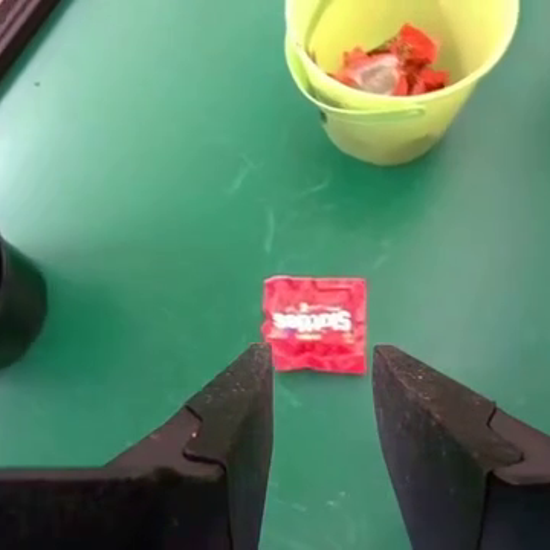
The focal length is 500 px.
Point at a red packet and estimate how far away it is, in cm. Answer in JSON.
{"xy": [313, 327], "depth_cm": 37.5}
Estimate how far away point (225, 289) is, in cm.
40.2
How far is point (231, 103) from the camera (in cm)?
44.7
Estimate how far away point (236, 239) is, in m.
0.41
